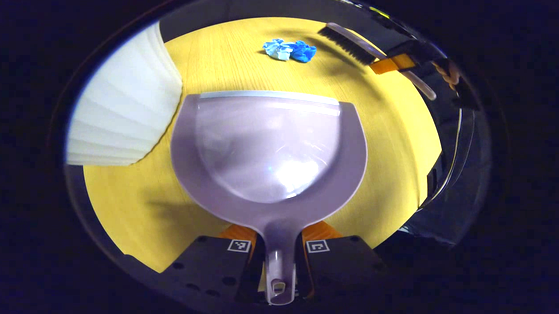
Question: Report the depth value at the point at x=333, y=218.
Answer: 180 mm

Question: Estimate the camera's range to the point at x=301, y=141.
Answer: 168 mm

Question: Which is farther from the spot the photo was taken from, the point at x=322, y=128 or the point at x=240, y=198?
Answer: The point at x=322, y=128

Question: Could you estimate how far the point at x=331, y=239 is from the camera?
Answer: 75 mm

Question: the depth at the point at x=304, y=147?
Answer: 168 mm

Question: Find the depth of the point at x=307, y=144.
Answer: 168 mm

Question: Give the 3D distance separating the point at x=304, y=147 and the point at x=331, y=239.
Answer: 120 mm

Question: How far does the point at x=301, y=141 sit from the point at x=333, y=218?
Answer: 135 mm

